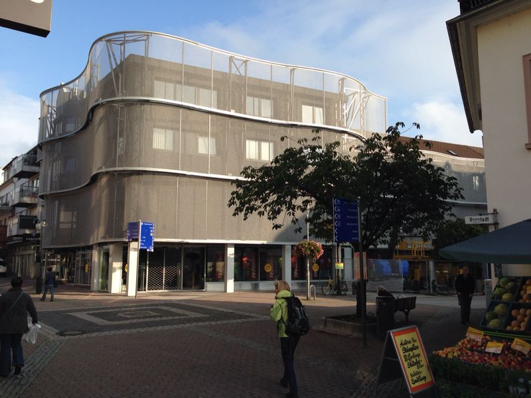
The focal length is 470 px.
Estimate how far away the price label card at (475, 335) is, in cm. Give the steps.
Opposite edges: (466, 331), (483, 337)
Physical span ≈ 26.2 cm
Span in the image = √((483 − 466)² + (337 − 331)²) = 18 px
Distance = focal length × physical span / span in the image = 470 × 26.2 / 18 = 684.1 cm
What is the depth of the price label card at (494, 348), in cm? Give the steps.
Opposite edges: (485, 347), (502, 347)
Physical span ≈ 24.0 cm
Span in the image = 502 − 485 = 17 px
Distance = focal length × physical span / span in the image = 470 × 24.0 / 17 = 663.5 cm
